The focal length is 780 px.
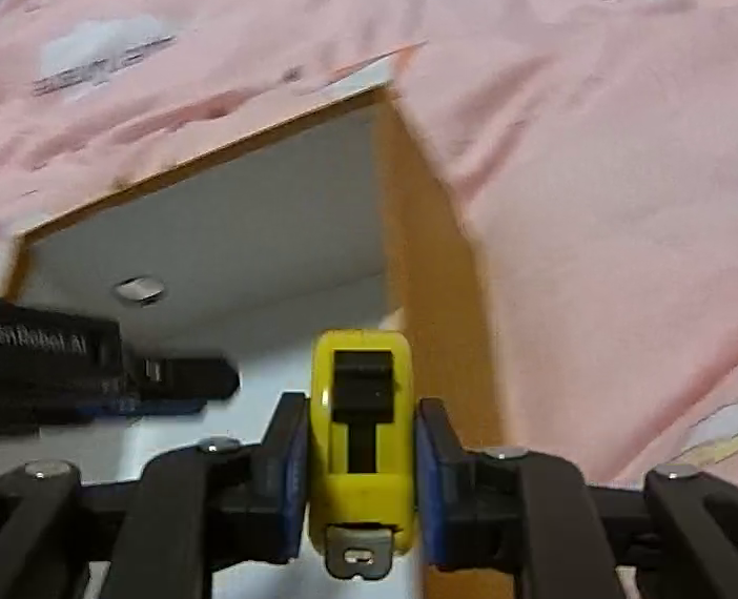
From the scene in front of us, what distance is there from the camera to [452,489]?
99 mm

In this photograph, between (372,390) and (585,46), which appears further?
(585,46)

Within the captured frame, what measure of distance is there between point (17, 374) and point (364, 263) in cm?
24.8

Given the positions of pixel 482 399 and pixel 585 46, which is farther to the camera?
pixel 585 46

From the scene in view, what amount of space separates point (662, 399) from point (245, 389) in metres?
0.218

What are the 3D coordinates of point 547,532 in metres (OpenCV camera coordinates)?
(0.019, 0.025, 0.079)

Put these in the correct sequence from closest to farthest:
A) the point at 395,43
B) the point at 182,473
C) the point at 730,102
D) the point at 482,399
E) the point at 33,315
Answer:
the point at 182,473, the point at 33,315, the point at 482,399, the point at 730,102, the point at 395,43

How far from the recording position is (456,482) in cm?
10.0

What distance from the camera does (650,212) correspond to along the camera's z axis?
0.331 m

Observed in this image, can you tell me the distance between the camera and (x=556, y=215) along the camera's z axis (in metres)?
0.361

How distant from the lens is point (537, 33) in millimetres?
549

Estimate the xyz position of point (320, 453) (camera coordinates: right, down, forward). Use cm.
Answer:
(-0.8, 2.5, 12.4)

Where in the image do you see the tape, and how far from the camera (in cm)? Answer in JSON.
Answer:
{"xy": [361, 448], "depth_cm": 12.9}

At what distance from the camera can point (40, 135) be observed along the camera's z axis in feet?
2.177

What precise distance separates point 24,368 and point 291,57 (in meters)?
0.468

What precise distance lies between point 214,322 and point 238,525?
36.3 cm

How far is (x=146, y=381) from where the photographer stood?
0.234 meters

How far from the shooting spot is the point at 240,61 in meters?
0.627
